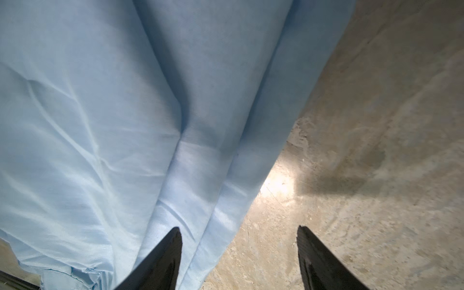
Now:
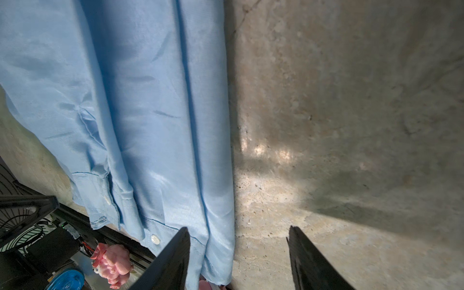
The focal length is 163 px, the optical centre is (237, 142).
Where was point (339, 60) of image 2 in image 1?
[262, 266]
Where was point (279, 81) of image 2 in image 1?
[235, 266]
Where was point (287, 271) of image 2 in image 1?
out of view
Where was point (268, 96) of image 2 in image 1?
[230, 270]
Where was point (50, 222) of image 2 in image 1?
out of view
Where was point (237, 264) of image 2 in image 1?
out of view
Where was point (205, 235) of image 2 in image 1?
out of view
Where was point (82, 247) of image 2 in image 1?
out of view
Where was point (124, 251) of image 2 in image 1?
out of view
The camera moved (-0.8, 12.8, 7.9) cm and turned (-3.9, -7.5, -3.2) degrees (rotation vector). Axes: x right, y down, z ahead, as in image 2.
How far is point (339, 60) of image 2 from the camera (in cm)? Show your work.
Match in image 1: (262, 266)
Lens distortion: small, but non-square pixels can throw off triangulation
Depth by eye ≈ 7.0 cm
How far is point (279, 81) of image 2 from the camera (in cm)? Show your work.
Match in image 1: (235, 266)
Lens distortion: small, but non-square pixels can throw off triangulation
Depth by eye ≈ 8.2 cm
